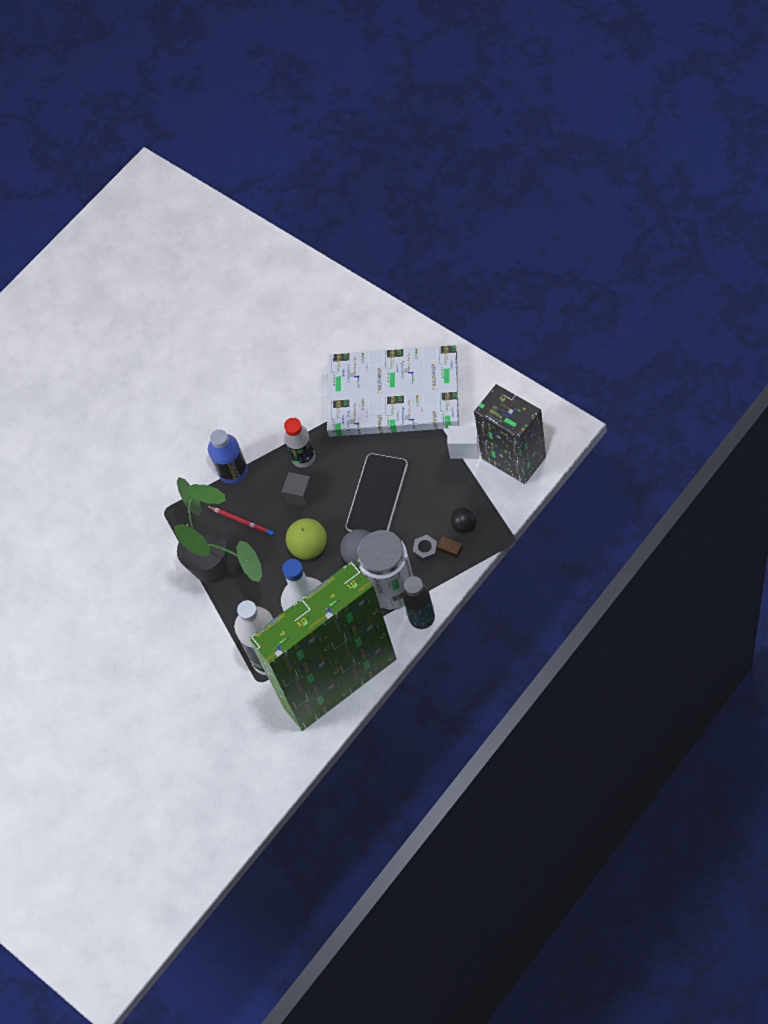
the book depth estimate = 10.5ft
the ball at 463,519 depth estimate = 9.9ft
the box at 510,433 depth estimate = 9.7ft
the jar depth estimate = 9.5ft
